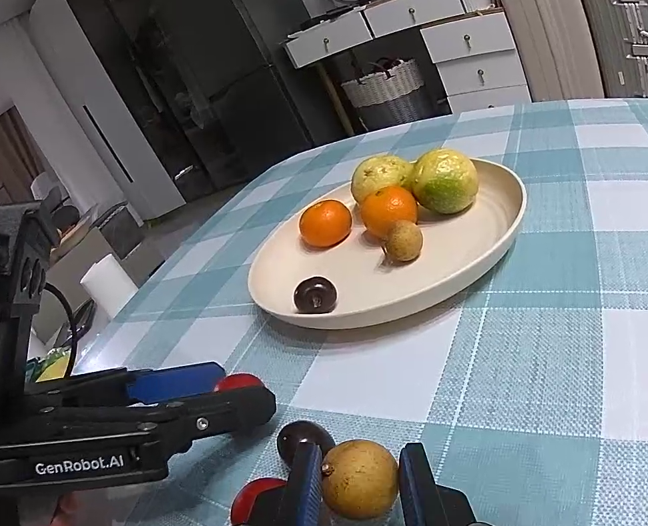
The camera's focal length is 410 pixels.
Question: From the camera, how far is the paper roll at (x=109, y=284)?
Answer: It's 62.1 centimeters away.

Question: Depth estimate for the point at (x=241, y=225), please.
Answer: It's 50.5 centimeters away.

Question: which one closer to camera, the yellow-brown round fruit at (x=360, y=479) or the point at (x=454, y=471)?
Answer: The closer one is the yellow-brown round fruit at (x=360, y=479).

